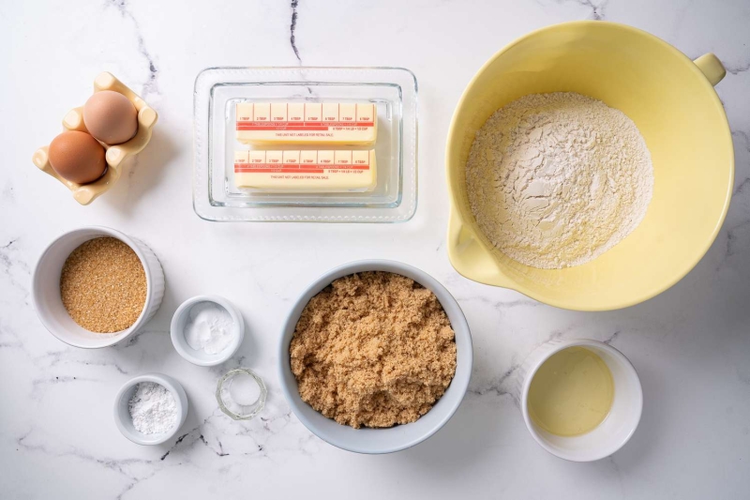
I'd like to know the width of the stick of butter @ (306, 170). Use centimeters.
=> about 3.4 centimeters
For a two-finger grasp, how wide is the white ramekin @ (52, 288) (centimeters)?
=> about 10.2 centimeters
What's larger, the white ceramic egg holder @ (112, 150) or the glass baking dish @ (306, 90)?
=> the glass baking dish
